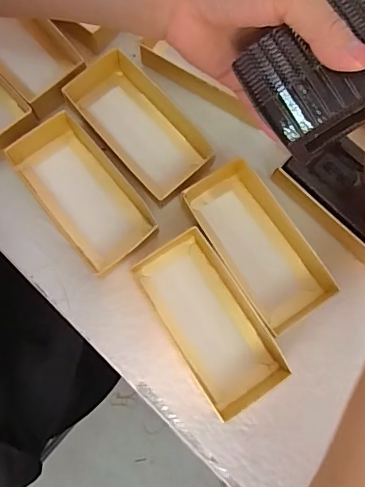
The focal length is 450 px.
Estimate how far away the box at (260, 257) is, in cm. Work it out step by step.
Edge pixels: (209, 174), (307, 313)
Real size ≈ 12.6 cm
Size in pixels = √((307 - 209)² + (313 - 174)²) = 170 px
Depth = focal length · real size / size in pixels = 450 · 12.6 / 170 = 33.4 cm
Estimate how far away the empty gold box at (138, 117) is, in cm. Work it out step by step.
Edge pixels: (86, 67), (191, 182)
Real size ≈ 12.1 cm
Size in pixels = √((191 - 86)² + (182 - 67)²) = 156 px
Depth = focal length · real size / size in pixels = 450 · 12.1 / 156 = 34.9 cm
